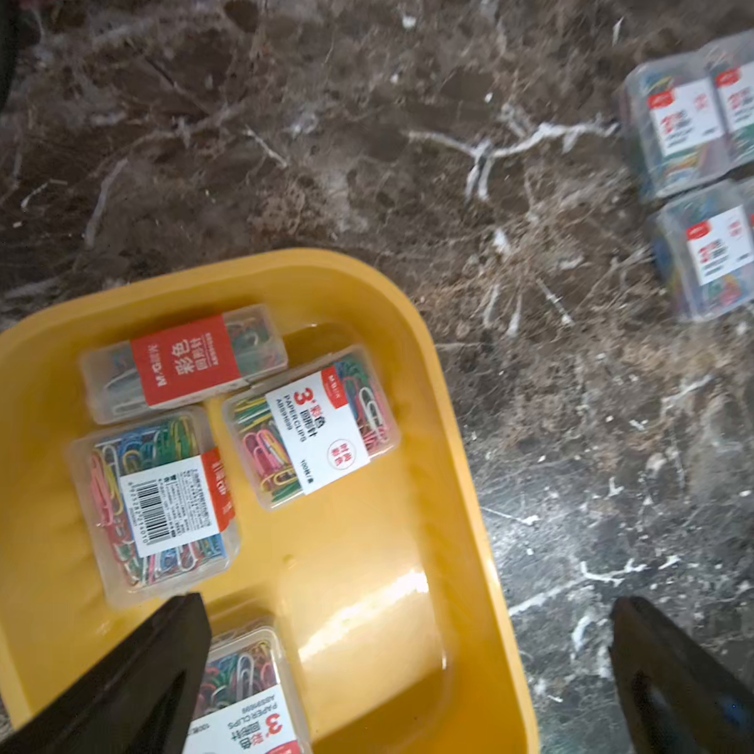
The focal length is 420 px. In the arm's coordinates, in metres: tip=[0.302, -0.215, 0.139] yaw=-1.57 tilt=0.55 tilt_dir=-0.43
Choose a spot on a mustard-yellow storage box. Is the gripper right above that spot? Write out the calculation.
Mustard-yellow storage box: at (363, 541)
Going straight down, the gripper lands at: (346, 489)
Offset right in the image ≈ 0.009 m
Offset up in the image ≈ -0.026 m
Image right, in the arm's axes = (cos(yaw), sin(yaw)) = (cos(-1.57), sin(-1.57)) = (0.001, -1.000)
Image up, in the arm's axes = (-sin(yaw), cos(yaw)) = (1.000, 0.001)
Move = offset right × image right + offset up × image up = 0.009 × (0.001, -1.000) + (-0.026) × (1.000, 0.001) = (-0.026, -0.009) m
Goal = tip + move = (0.302, -0.215) + (-0.026, -0.009) = (0.276, -0.224) m
Length of the move = √((-0.026)² + (-0.009)²) = 0.028 m
Lined up (within 0.02 m)? 0.028 ≥ 0.02, so no
